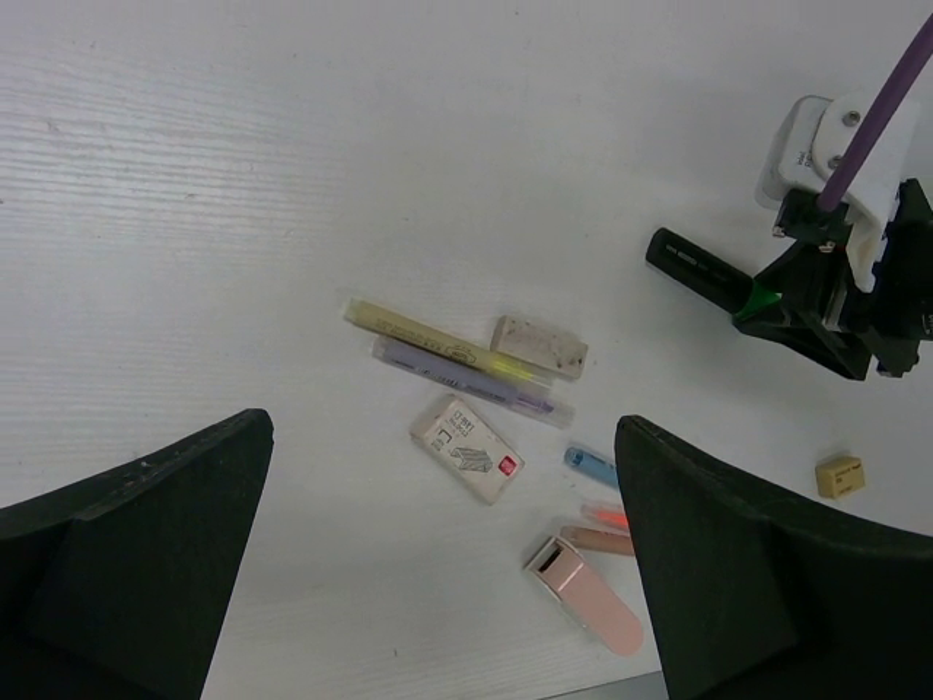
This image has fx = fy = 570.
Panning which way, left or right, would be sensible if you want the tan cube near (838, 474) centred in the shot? Right.
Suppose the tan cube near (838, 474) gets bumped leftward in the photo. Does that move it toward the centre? Yes.
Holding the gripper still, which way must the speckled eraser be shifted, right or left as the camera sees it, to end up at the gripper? Left.
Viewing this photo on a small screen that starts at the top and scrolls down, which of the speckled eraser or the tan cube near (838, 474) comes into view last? The tan cube.
